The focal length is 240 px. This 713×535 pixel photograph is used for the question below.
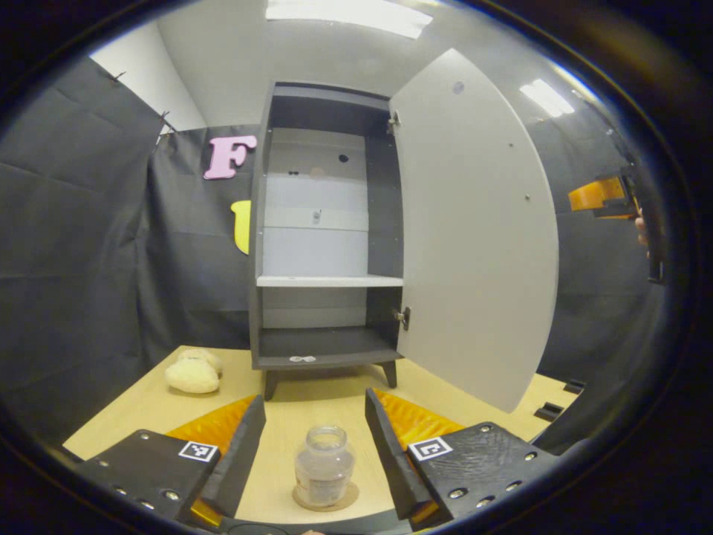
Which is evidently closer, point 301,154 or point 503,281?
point 503,281

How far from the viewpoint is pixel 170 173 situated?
35.52 inches

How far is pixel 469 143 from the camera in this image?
348 millimetres

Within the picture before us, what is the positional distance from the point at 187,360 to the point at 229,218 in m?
0.800

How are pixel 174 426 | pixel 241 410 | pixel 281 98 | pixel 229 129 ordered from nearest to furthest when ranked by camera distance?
pixel 241 410 → pixel 174 426 → pixel 281 98 → pixel 229 129

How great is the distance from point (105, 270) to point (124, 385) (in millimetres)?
586

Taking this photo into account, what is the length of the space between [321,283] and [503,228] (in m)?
0.371

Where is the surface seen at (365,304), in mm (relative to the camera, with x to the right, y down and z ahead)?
(33, 148, 836)

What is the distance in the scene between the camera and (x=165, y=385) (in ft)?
1.342

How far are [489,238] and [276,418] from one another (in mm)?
577

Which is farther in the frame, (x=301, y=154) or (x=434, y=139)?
(x=301, y=154)

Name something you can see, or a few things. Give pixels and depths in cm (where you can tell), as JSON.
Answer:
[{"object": "cabinet", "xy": [324, 223], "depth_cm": 80.9}, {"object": "coaster", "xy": [347, 500]}, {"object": "bottle", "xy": [323, 466]}]

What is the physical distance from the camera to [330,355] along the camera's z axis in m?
0.536

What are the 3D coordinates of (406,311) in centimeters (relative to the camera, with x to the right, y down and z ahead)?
(12.2, 11.7, 54.9)

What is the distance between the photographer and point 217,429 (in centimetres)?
8.1

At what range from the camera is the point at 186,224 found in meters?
0.907

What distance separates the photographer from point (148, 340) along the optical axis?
77.0 centimetres

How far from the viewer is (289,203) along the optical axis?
767 millimetres
